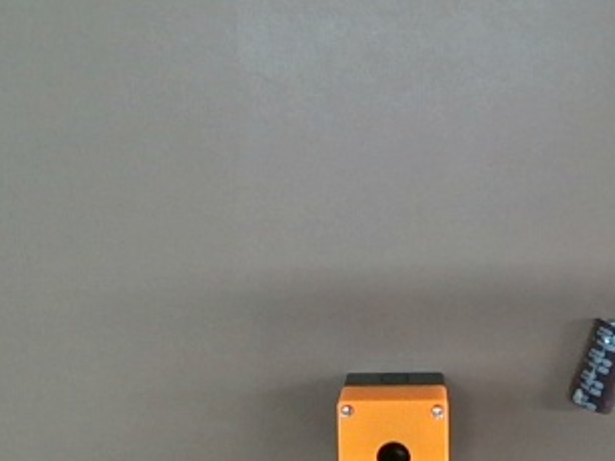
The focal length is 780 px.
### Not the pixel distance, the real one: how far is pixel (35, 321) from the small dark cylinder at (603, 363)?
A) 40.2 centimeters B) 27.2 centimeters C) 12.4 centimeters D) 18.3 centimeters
A

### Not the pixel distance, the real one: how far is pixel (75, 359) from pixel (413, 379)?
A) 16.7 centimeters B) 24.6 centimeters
B

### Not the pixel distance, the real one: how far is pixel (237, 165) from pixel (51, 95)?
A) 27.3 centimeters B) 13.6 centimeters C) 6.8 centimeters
B

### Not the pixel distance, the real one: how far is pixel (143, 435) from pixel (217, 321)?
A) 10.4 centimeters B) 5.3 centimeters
A

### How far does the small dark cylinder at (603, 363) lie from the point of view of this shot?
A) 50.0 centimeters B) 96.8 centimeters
A

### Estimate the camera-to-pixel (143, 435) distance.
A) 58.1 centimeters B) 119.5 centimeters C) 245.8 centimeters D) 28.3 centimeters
A

